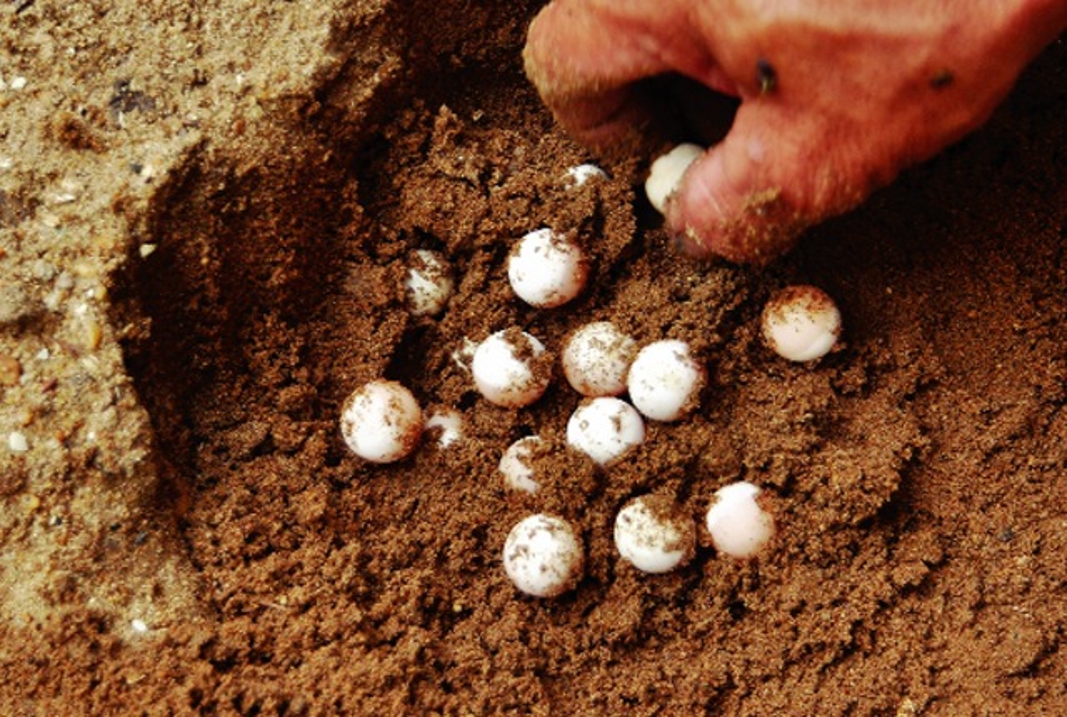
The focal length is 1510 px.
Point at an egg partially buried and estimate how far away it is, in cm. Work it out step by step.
Location: (546, 269)
Edge pixels: (510, 254), (584, 284)
Span in pixels = √((584 − 510)² + (284 − 254)²) = 80 px
Actual span ≈ 2.1 cm
Distance = focal length × actual span / span in pixels = 1510 × 2.1 / 80 = 39.6 cm
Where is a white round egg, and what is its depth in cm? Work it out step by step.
Location: (544, 556)
Edge pixels: (524, 521), (562, 592)
Span in pixels = √((562 − 524)² + (592 − 521)²) = 81 px
Actual span ≈ 2.0 cm
Distance = focal length × actual span / span in pixels = 1510 × 2.0 / 81 = 37.3 cm
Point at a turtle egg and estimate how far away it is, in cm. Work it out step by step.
Location: (380, 422)
Edge pixels: (377, 381), (385, 462)
Span in pixels = √((385 − 377)² + (462 − 381)²) = 81 px
Actual span ≈ 2.2 cm
Distance = focal length × actual span / span in pixels = 1510 × 2.2 / 81 = 41.0 cm
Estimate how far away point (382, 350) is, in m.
0.41
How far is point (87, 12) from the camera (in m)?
0.40
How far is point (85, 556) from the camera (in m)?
0.36
